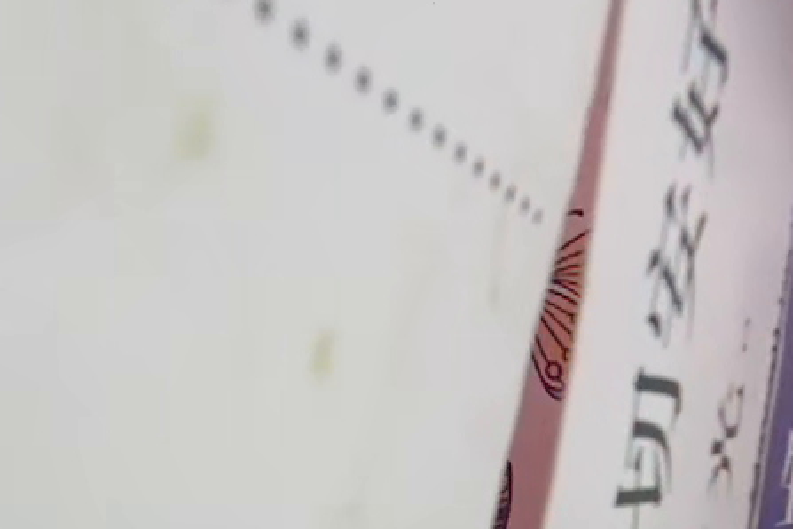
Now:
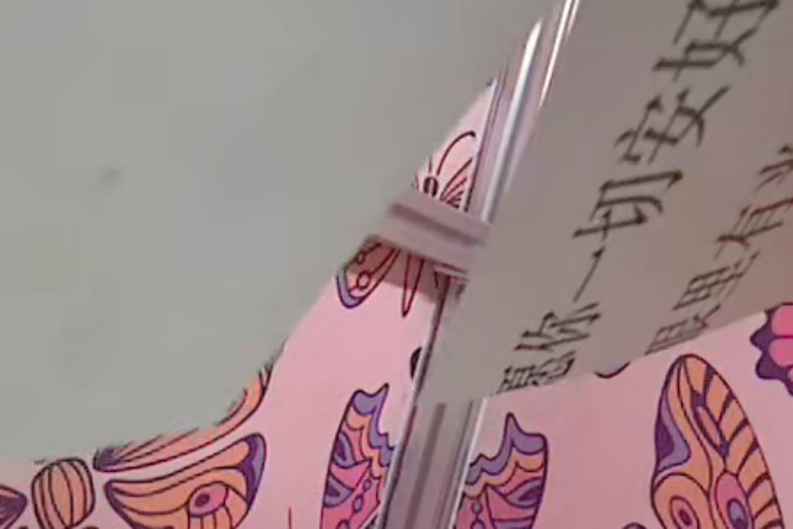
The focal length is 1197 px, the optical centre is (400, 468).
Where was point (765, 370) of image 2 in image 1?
hidden
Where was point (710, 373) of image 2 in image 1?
hidden
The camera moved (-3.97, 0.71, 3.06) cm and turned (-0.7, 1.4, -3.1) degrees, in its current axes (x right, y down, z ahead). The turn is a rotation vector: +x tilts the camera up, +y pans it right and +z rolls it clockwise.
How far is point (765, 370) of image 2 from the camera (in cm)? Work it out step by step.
In image 1: hidden, so can't triangulate
Depth by eye: about 70.1 cm
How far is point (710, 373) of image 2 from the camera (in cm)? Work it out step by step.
In image 1: hidden, so can't triangulate
Depth by eye: about 71.6 cm
